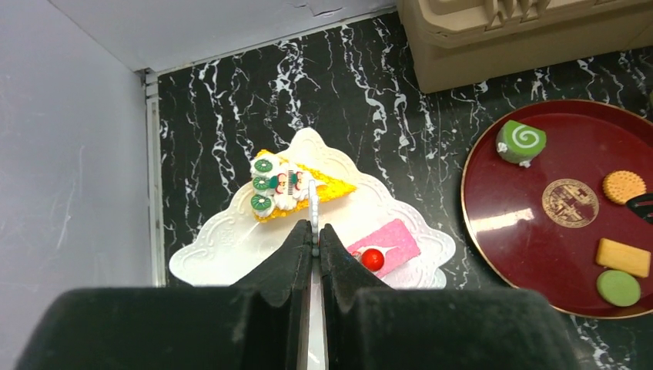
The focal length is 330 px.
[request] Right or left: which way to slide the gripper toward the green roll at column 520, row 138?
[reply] Right, that's it.
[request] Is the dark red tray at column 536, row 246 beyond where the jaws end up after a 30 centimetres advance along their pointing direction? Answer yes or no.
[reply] No
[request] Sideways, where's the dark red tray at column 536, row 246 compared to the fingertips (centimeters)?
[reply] From here, 30.1 centimetres to the right.
